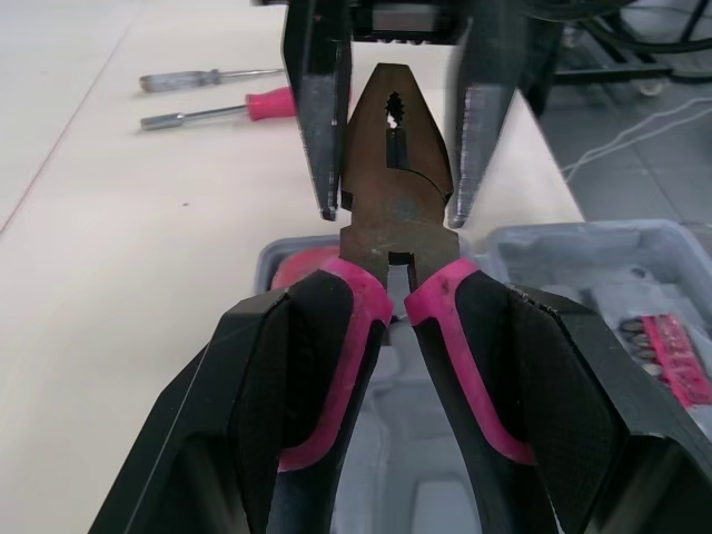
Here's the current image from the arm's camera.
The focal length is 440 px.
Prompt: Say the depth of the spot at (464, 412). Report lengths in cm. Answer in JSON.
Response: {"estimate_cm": 7.6}

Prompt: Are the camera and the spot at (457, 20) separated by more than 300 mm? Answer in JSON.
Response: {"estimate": false}

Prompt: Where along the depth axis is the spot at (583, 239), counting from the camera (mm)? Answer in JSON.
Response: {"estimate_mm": 250}

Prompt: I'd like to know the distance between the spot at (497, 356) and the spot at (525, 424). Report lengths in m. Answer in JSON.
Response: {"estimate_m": 0.012}

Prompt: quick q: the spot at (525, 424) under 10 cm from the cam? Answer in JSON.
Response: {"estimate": true}

